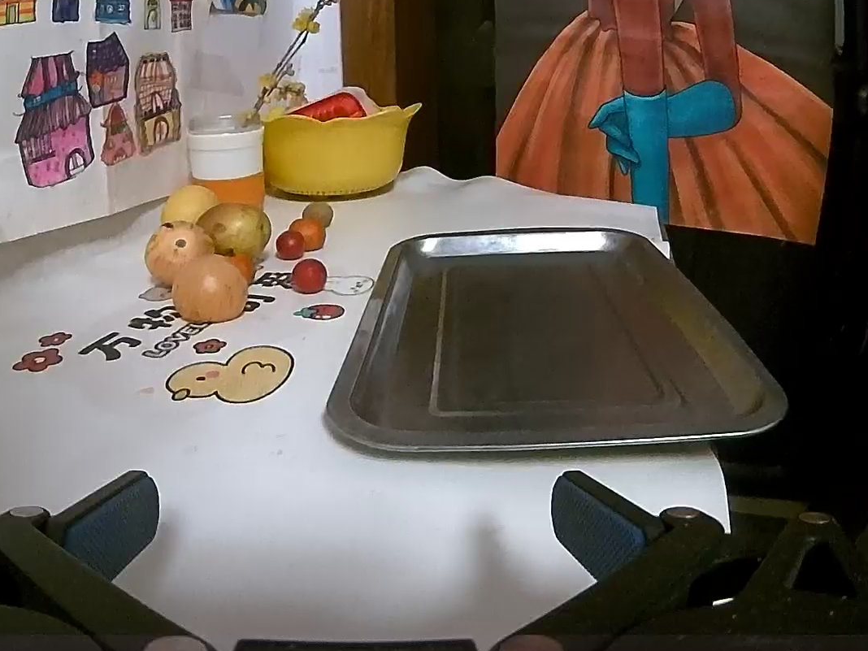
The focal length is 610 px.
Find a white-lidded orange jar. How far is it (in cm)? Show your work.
Pixel: (223, 145)
Edge pixels: (190, 163), (262, 160)
Apparent size = √((262 − 190)² + (163 − 160)²) = 72 px
True size ≈ 7.7 cm
Distance from the camera = focal length × true size ÷ apparent size = 610 × 7.7 ÷ 72 = 65.2 cm
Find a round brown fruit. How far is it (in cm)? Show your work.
Pixel: (178, 241)
Edge pixels: (149, 269), (200, 228)
Apparent size = √((200 − 149)² + (269 − 228)²) = 65 px
True size ≈ 4.8 cm
Distance from the camera = focal length × true size ÷ apparent size = 610 × 4.8 ÷ 65 = 45.0 cm
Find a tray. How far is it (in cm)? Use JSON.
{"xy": [540, 336], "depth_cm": 33.7}
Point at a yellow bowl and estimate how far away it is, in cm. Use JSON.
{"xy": [340, 157], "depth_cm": 65.2}
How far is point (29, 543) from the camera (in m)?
0.07
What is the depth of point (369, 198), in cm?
69.8
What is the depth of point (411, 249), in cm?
48.7
